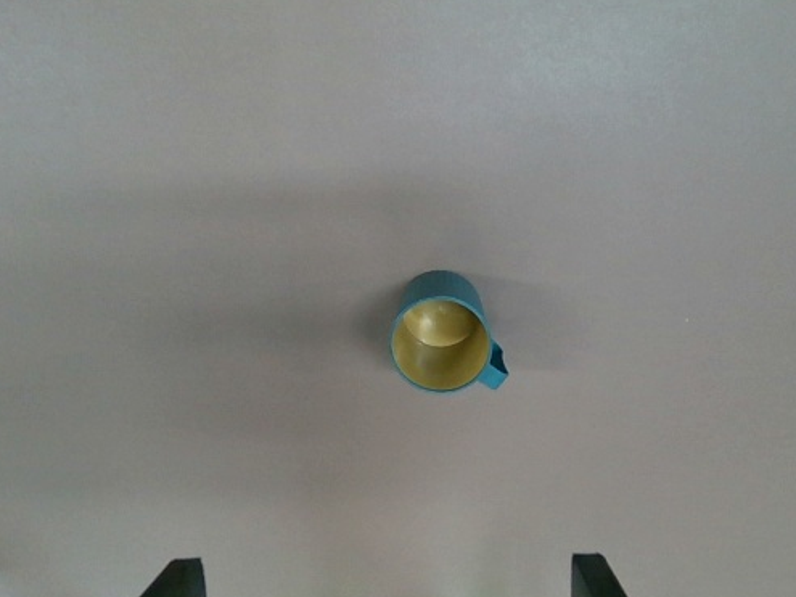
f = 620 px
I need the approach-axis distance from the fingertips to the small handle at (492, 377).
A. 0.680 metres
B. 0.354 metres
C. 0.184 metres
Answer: B
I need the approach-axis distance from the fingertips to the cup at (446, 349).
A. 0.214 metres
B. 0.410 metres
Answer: B
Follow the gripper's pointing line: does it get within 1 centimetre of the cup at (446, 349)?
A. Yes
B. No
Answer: B
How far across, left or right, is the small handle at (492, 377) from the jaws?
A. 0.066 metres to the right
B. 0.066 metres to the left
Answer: A
